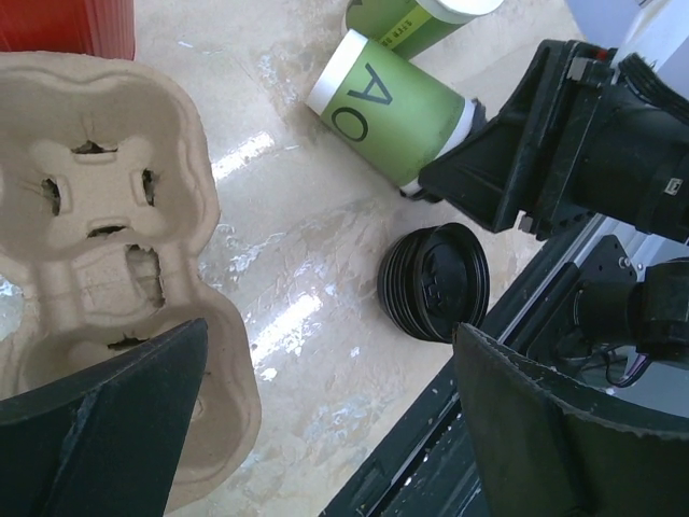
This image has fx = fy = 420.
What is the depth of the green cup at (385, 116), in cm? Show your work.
Real size: about 7.0 cm
Edge pixels: (362, 154), (417, 68)
Apparent size = sqrt((417 - 362)^2 + (154 - 68)^2) = 102 px
Distance from the camera = focal length * real size / apparent size = 420 * 7.0 / 102 = 28.8 cm
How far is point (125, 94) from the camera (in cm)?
20.4
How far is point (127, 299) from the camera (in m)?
0.188
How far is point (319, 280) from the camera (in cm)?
32.3
